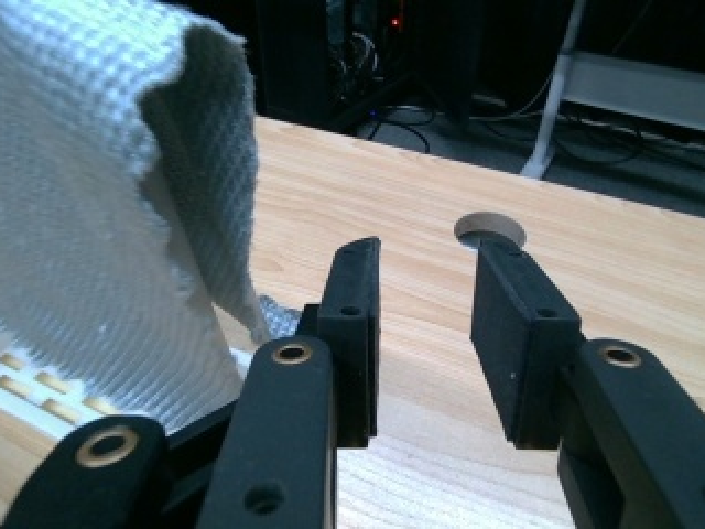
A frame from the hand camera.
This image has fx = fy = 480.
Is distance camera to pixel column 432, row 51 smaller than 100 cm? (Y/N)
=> N
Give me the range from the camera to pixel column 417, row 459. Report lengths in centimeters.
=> 21
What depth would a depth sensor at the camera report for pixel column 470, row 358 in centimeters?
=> 25
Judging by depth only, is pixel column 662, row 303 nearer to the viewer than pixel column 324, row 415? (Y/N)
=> N
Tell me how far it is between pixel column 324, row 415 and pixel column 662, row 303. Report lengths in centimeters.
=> 28
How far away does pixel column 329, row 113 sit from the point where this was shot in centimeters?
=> 161
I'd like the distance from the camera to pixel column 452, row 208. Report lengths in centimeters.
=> 35
